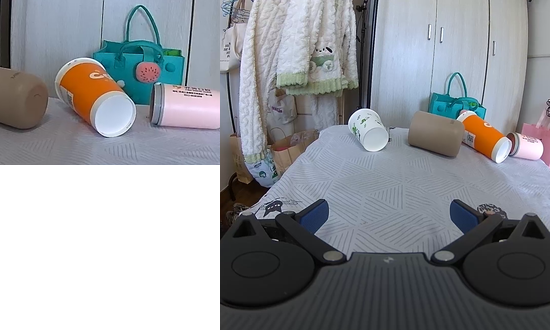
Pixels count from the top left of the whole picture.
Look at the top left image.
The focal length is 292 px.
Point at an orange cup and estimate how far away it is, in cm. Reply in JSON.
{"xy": [97, 96], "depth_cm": 37.2}
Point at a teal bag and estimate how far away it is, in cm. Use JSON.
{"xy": [142, 73], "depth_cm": 91.9}
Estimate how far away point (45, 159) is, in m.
0.305
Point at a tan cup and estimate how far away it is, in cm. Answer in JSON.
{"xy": [7, 96], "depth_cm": 34.7}
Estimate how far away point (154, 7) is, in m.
1.088
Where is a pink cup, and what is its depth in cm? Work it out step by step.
Location: (190, 106)
Edge pixels: (188, 128), (191, 87)
Size in the image = sqrt((191 - 188)^2 + (128 - 87)^2) = 41 px
Actual size ≈ 6.1 cm
Distance from the camera = focal length * actual size / size in the image = 292 * 6.1 / 41 = 43.4 cm
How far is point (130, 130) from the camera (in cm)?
41.5
